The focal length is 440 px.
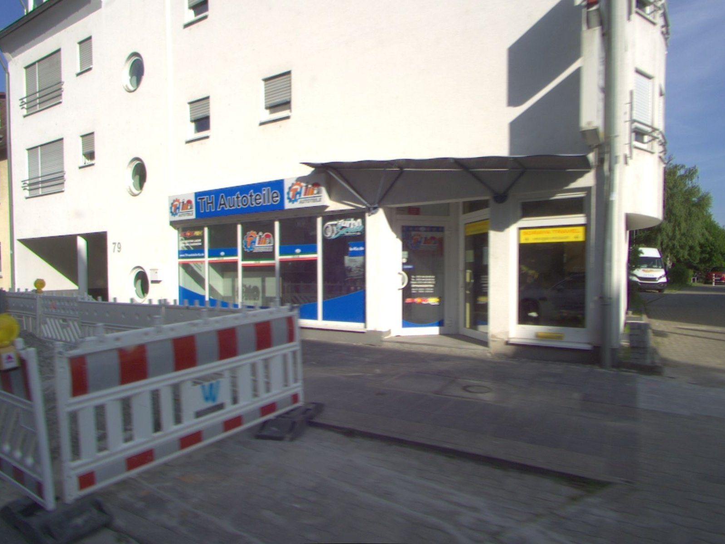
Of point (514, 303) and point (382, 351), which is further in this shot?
point (382, 351)

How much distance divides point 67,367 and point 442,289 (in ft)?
22.4

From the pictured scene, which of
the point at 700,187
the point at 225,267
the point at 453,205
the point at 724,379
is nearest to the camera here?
the point at 724,379

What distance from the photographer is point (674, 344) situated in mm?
8662

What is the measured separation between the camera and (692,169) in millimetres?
40922

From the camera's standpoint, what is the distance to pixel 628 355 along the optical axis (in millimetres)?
7075

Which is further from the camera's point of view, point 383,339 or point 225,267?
point 225,267

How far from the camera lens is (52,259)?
17007 mm

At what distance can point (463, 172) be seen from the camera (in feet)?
24.4

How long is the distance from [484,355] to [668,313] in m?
10.3

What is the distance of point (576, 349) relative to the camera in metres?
6.54

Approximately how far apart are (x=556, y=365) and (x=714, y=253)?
46.8 meters

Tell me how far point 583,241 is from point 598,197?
2.04 feet

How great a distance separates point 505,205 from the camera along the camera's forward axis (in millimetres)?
7123

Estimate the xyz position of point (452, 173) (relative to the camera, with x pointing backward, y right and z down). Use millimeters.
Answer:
(-7561, 1507, -1593)

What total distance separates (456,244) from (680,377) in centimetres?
417

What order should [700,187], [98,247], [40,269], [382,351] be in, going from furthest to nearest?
[700,187] → [98,247] → [40,269] → [382,351]

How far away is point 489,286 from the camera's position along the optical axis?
29.3 ft

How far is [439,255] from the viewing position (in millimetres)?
9582

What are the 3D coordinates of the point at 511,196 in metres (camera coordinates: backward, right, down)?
(-7.09, 2.35, -1.14)

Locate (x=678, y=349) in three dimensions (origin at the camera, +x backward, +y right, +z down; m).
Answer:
(-8.15, 5.70, 1.35)

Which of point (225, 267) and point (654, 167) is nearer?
point (654, 167)

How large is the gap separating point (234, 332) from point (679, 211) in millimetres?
46056
